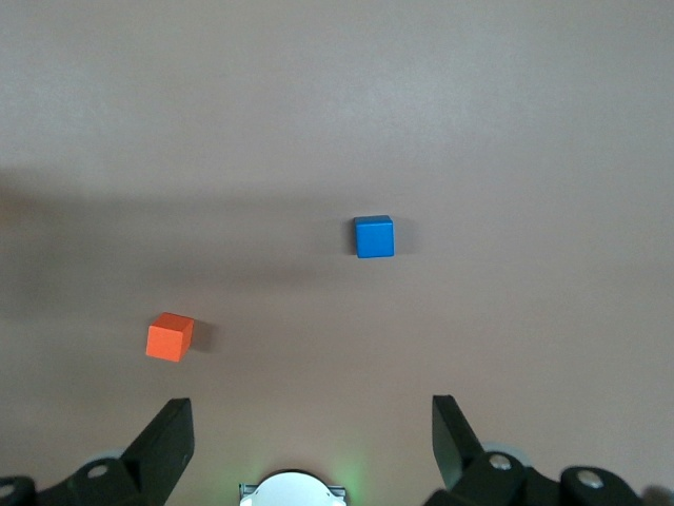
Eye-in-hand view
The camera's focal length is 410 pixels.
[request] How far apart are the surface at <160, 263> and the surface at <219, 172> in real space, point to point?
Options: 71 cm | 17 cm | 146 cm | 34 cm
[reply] 17 cm
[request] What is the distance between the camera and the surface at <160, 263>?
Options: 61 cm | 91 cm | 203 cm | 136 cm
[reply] 61 cm
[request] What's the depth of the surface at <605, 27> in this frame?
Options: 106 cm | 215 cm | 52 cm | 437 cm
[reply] 52 cm
